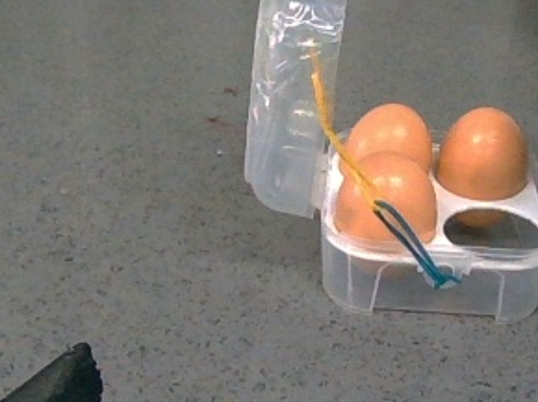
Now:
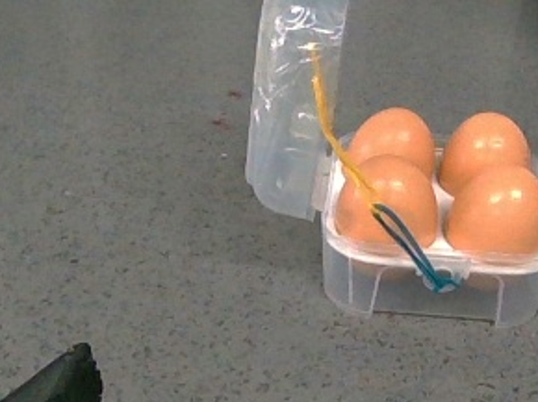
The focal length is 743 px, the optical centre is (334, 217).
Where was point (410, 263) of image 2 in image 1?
[411, 260]
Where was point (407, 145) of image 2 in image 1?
[403, 141]
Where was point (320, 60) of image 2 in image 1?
[319, 56]
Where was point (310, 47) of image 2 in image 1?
[309, 43]
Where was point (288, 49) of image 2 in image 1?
[287, 45]
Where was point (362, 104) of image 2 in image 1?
[359, 101]
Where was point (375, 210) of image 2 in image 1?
[376, 206]
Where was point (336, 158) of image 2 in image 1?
[334, 155]
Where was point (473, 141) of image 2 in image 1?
[471, 137]
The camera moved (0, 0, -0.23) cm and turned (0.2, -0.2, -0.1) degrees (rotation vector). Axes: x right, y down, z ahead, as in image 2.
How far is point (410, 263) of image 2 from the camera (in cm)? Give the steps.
Match in image 1: (411, 260)
Lens distortion: small
Corrected for the turn = (411, 260) rotated by (-0.2, 0.2, 0.1) degrees = (414, 263)
Parallax in x = 414 - 410 = 4 px, too small to triangulate
Estimated depth ~ 29.5 cm
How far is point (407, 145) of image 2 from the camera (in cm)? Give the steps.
Match in image 1: (403, 141)
Lens distortion: small
Corrected for the turn = (403, 141) rotated by (-0.2, 0.2, 0.1) degrees = (406, 144)
Parallax in x = 406 - 407 = -1 px, too small to triangulate
Estimated depth ~ 33.0 cm
